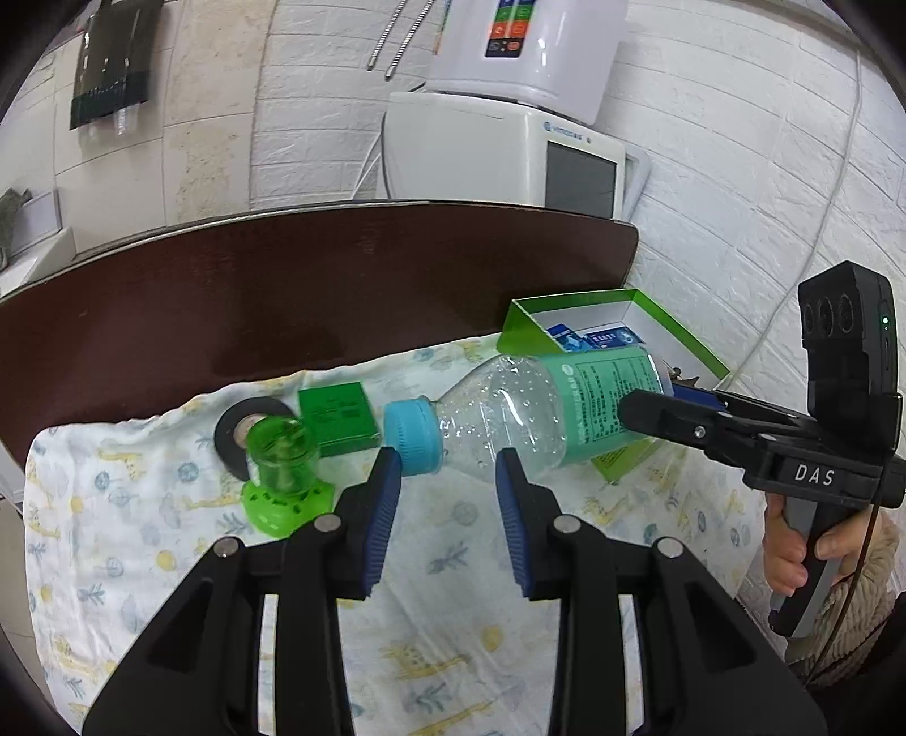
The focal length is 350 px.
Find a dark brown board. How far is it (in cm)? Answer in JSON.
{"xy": [283, 295], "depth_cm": 23.5}
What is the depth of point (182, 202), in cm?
47.4
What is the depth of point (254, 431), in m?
0.174
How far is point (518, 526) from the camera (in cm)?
7.9
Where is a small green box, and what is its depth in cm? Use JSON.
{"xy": [337, 419], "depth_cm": 26.4}
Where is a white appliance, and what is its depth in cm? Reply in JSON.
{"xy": [499, 153], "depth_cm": 35.1}
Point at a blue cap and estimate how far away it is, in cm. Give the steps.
Position in the image: (414, 433)
Opposite edges: (404, 400), (418, 474)
Size in pixels = √((418 − 404)² + (474 − 400)²) = 75 px
Actual size ≈ 2.8 cm
Depth = focal length × actual size / size in pixels = 350 × 2.8 / 75 = 13.1 cm
